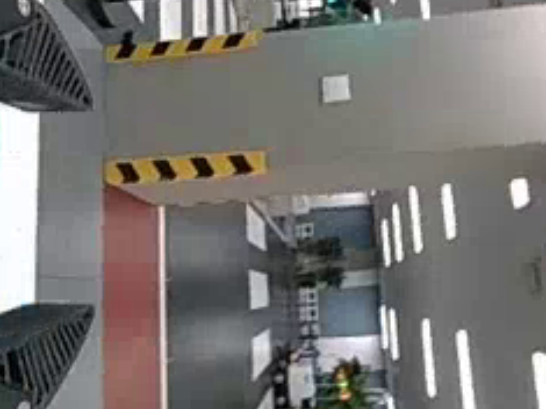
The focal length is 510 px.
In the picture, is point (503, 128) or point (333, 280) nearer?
point (503, 128)

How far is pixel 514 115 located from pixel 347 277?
991.3 cm

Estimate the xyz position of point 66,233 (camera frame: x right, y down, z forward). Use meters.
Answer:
(-0.874, 0.123, 2.109)

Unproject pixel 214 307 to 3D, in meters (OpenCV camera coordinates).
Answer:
(-0.553, 0.982, 4.779)

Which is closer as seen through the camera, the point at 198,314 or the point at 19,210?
the point at 19,210

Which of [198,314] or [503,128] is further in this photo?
[198,314]

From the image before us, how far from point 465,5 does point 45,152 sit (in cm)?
458.2

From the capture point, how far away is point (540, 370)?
3900 millimetres

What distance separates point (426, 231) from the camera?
24.849 feet

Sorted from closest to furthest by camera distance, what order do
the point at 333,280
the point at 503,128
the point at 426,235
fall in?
the point at 503,128 < the point at 426,235 < the point at 333,280

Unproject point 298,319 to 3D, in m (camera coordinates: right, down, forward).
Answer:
(0.600, 2.732, 11.998)

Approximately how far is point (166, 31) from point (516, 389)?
424.3 cm

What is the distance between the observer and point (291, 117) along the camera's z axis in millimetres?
2400

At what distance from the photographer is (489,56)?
7.693 feet

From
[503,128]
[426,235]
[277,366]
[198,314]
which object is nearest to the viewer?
[503,128]

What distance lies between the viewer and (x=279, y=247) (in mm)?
10568

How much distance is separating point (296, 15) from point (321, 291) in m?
6.24

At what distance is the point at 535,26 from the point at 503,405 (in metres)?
3.94

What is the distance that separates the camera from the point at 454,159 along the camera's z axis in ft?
7.99

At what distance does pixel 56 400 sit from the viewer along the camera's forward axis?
76.33 inches

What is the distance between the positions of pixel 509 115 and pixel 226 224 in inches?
143.06

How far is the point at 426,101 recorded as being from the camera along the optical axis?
2.34m

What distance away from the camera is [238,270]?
607.5cm
